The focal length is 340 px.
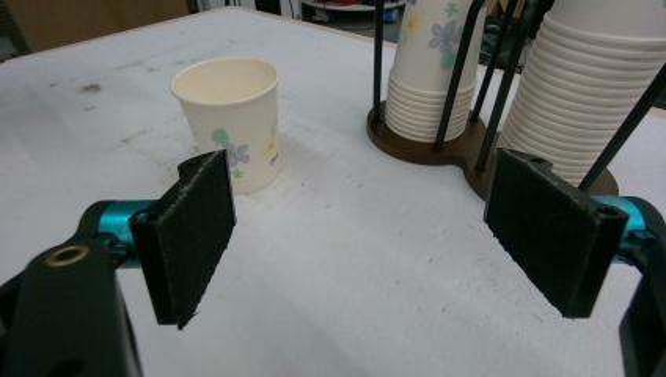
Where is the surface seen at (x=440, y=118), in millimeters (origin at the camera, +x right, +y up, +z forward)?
(86, 55, 272)

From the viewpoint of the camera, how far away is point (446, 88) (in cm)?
25.7

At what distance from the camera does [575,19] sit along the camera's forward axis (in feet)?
0.603

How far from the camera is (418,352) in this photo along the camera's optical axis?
0.553 feet

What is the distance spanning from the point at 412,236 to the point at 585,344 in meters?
0.104

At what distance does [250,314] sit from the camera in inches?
7.25

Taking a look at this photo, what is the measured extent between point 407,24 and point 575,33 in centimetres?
10.7

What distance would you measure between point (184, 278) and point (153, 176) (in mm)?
231

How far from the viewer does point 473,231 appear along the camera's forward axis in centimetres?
22.8

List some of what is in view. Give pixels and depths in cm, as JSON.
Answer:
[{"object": "cup", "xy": [231, 120], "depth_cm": 21.4}]

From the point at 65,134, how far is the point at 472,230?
14.65 inches

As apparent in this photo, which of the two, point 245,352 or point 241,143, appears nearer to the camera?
point 245,352

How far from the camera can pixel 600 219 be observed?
6.5 centimetres

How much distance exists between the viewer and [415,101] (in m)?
0.271

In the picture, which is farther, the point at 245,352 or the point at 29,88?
the point at 29,88

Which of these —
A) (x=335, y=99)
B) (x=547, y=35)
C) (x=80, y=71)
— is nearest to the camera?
(x=547, y=35)

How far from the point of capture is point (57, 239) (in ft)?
0.741

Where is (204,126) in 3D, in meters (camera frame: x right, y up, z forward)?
(-0.081, 0.039, 0.217)
